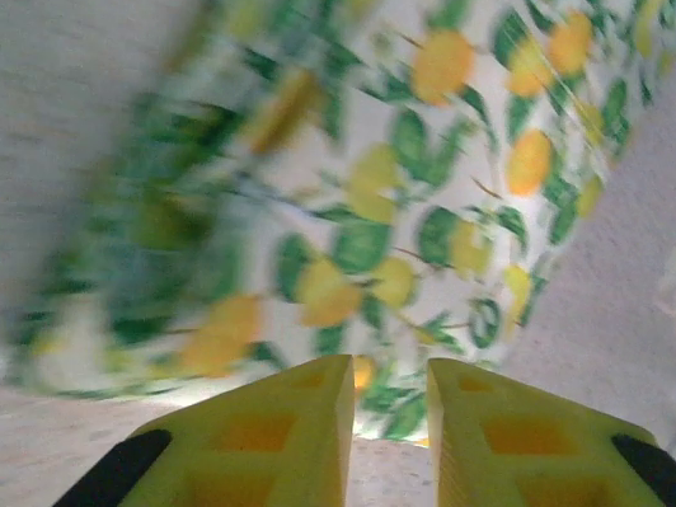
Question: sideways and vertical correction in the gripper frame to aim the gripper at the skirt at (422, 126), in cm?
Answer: Right 1.0 centimetres / up 2.4 centimetres

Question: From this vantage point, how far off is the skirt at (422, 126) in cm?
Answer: ~15.2 centimetres

